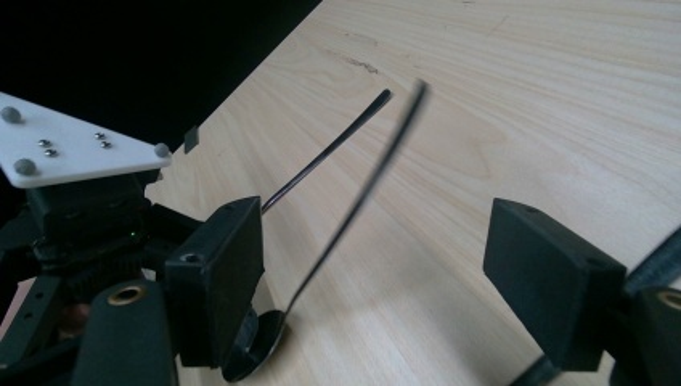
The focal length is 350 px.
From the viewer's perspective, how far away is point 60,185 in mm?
160

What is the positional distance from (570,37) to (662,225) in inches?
4.63

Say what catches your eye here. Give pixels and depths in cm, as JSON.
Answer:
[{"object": "handle", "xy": [354, 214], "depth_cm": 20.4}]

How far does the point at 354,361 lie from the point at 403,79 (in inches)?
7.43

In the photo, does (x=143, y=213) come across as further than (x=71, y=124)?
Yes

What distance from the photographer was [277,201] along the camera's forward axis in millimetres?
260

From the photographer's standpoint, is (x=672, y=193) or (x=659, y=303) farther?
(x=672, y=193)

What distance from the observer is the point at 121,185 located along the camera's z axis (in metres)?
0.178

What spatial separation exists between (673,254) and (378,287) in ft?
0.372

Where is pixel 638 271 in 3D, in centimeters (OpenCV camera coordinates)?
(10.4, 2.7, 12.1)

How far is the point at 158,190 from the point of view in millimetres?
399

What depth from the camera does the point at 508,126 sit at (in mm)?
183

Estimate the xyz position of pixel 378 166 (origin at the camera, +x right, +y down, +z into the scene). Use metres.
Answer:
(0.024, -0.016, 0.218)

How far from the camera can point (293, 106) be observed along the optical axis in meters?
0.325

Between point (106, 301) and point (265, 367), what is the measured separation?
5.76 inches

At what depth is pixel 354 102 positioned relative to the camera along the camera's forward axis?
274 millimetres

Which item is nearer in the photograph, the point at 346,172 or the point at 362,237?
the point at 362,237

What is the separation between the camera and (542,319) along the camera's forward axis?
0.253 feet
